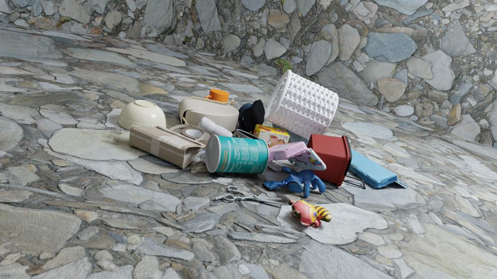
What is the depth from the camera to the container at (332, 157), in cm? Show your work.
Edges: (335, 136), (335, 185)
True size across the view ~ 15.0 cm
Size in the image = 185 - 136 = 49 px
Focal length ~ 360 px
Distance from the camera = focal length * true size / size in the image = 360 * 15.0 / 49 = 110.2 cm
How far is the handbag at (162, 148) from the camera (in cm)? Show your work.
Edges: (129, 129), (196, 156)
True size across the view ~ 20.1 cm
Size in the image = sqrt((196 - 129)**2 + (156 - 129)**2) = 72 px
Distance from the camera = focal length * true size / size in the image = 360 * 20.1 / 72 = 100.5 cm
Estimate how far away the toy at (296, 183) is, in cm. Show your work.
Edges: (269, 181), (323, 193)
True size across the view ~ 14.5 cm
Size in the image = sqrt((323 - 269)**2 + (193 - 181)**2) = 55 px
Distance from the camera = focal length * true size / size in the image = 360 * 14.5 / 55 = 94.9 cm
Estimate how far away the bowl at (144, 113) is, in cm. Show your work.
Edges: (117, 121), (165, 118)
True size across the view ~ 15.3 cm
Size in the image = sqrt((165 - 117)**2 + (121 - 118)**2) = 48 px
Distance from the camera = focal length * true size / size in the image = 360 * 15.3 / 48 = 114.8 cm
